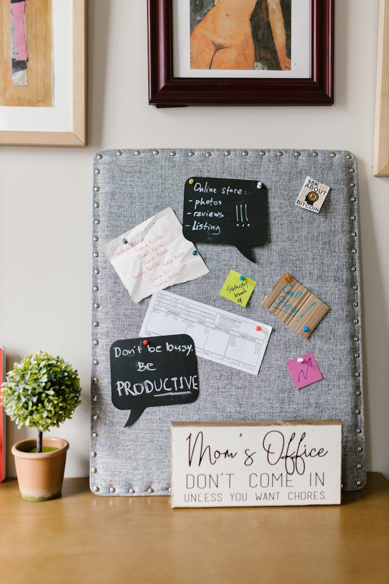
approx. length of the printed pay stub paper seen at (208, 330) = 0.7 ft
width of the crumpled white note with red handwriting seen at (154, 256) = 0.5 ft
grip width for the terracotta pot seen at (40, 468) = 0.3 ft
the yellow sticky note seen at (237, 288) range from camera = 4.2 ft
